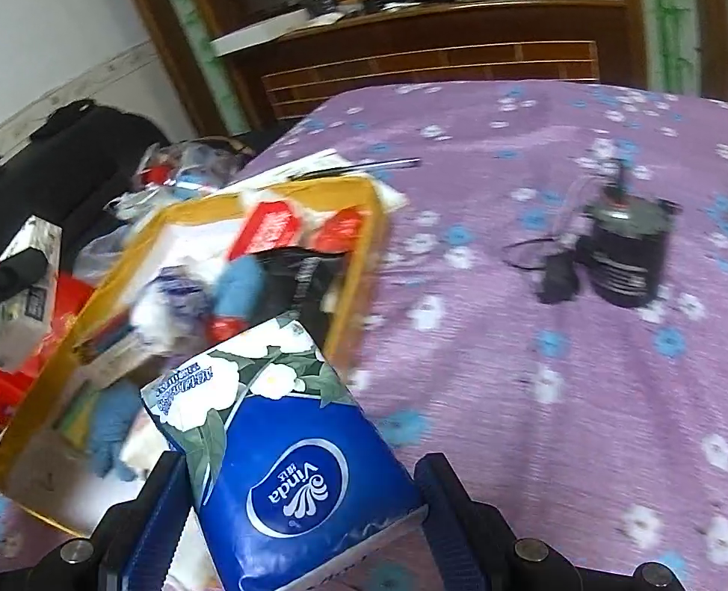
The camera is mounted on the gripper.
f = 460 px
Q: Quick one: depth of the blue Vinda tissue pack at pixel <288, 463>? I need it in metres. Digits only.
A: 0.101
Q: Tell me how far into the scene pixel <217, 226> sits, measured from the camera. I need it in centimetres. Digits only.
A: 43.3
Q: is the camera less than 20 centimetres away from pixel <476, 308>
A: Nope
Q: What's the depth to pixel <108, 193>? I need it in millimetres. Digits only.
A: 1165
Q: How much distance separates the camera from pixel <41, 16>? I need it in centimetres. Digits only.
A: 108.4
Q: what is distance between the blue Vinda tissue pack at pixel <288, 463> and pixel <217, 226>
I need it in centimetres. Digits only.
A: 37.1
